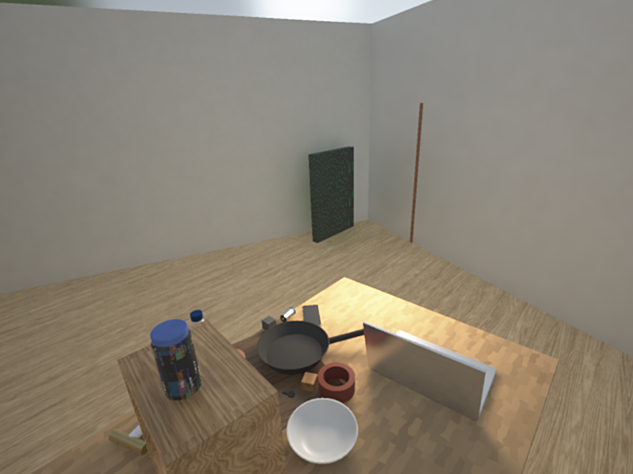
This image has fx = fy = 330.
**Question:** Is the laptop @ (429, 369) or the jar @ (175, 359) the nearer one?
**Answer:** The jar

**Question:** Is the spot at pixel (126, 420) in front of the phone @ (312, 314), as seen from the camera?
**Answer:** Yes

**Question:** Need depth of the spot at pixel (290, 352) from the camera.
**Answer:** Roughly 1116 millimetres

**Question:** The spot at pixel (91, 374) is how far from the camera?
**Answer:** Roughly 2259 millimetres

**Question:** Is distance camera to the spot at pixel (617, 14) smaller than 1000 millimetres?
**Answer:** No

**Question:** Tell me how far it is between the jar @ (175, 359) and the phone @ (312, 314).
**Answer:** Roughly 790 millimetres

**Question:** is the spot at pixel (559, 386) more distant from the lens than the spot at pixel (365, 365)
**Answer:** Yes

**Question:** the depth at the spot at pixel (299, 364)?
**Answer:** Roughly 1063 millimetres

